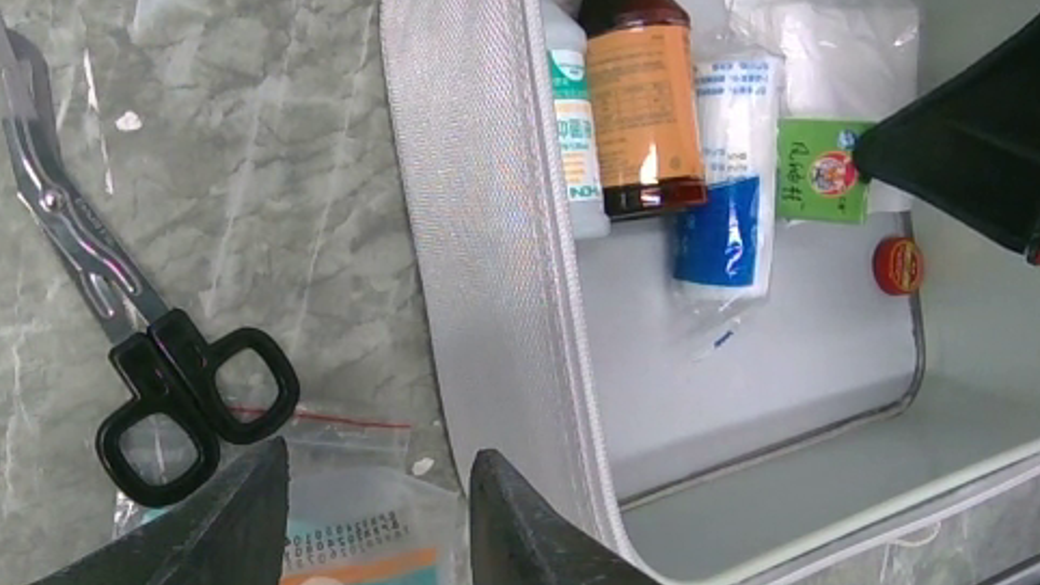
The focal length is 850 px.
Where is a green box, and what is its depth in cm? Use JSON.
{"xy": [825, 186], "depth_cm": 29.3}
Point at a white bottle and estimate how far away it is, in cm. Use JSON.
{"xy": [566, 39], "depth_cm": 24.9}
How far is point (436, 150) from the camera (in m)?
0.250
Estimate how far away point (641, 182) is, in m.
0.268
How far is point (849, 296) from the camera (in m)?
0.365
